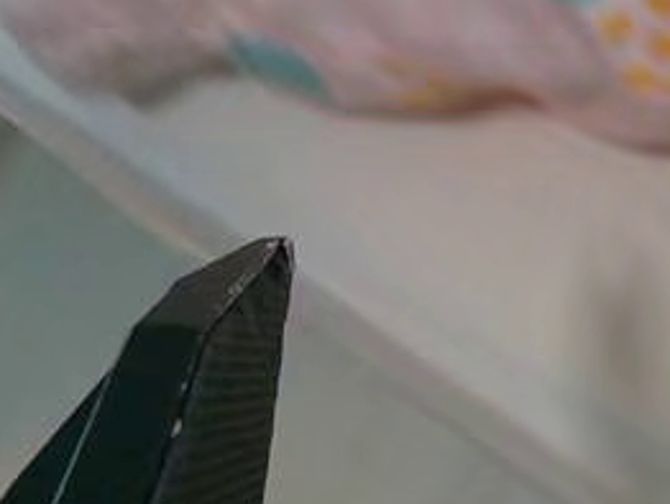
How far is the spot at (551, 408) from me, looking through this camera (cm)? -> 34
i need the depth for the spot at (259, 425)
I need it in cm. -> 10
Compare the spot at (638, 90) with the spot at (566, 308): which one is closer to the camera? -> spot at (638, 90)
